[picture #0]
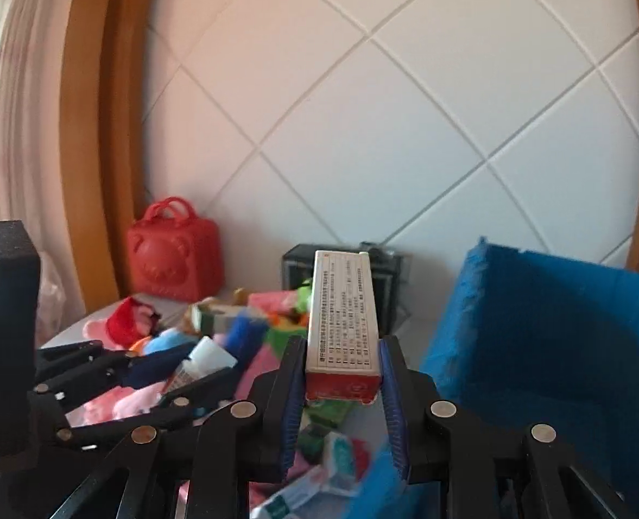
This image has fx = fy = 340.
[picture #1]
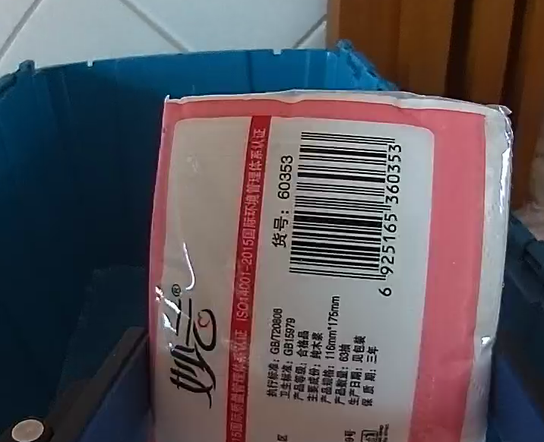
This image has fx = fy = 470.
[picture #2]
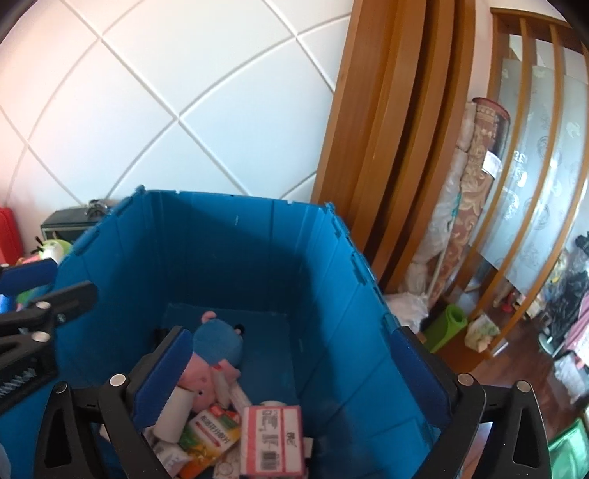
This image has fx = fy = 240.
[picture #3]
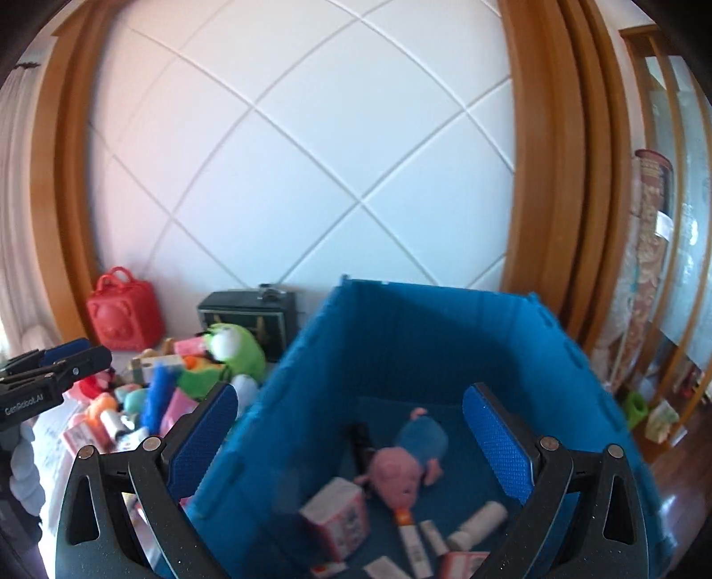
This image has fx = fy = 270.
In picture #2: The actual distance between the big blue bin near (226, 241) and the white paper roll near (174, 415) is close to 13.3 inches.
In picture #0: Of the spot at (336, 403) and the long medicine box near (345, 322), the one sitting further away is the spot at (336, 403).
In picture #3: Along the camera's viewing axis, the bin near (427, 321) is 20.6 inches out.
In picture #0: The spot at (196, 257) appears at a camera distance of 32.7 inches.
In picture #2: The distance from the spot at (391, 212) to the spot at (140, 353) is 30.8 inches.
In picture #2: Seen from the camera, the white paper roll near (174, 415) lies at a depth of 9.5 inches.
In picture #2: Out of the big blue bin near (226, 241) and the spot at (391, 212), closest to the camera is the big blue bin near (226, 241).
